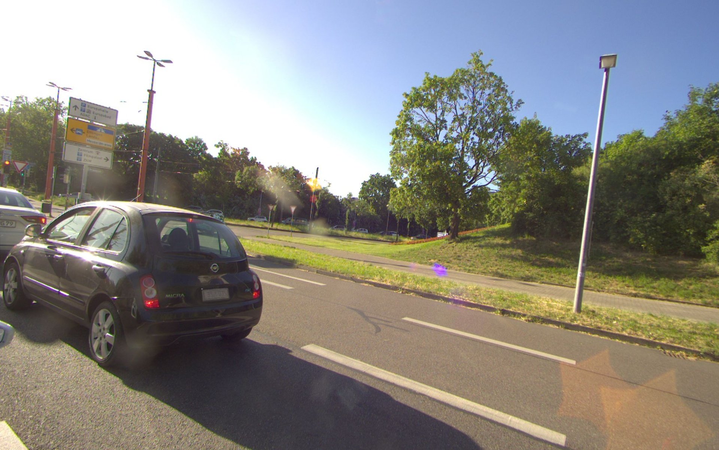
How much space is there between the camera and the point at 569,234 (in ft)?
65.6

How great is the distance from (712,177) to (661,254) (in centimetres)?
384

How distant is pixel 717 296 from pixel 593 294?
409 cm

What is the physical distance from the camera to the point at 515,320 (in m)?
8.70

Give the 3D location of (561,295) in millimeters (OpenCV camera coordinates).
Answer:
(6813, 1977, 12587)

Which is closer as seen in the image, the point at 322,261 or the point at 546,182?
the point at 322,261

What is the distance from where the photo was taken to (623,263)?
53.9ft

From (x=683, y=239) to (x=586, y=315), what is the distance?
11480 mm

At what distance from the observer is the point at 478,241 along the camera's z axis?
2295 cm

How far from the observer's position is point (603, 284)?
48.6 ft

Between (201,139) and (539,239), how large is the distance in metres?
70.4

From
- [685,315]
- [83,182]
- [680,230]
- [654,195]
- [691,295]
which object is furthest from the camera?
[83,182]

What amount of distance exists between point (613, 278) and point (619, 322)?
8.05 m

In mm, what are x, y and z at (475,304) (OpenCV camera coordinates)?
(2962, 1723, 9582)

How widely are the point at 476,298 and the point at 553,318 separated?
195 centimetres

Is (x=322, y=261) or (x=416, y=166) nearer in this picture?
(x=322, y=261)

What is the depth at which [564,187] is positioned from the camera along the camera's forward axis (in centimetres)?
2014

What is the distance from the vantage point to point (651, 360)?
21.6 feet

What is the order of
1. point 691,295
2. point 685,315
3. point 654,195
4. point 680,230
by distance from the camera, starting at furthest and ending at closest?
point 654,195
point 680,230
point 691,295
point 685,315

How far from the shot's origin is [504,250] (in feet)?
66.3

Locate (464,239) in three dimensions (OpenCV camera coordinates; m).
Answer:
(6.78, 0.30, 24.30)

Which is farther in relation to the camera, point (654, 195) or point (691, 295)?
point (654, 195)

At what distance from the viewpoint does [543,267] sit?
17.2 meters
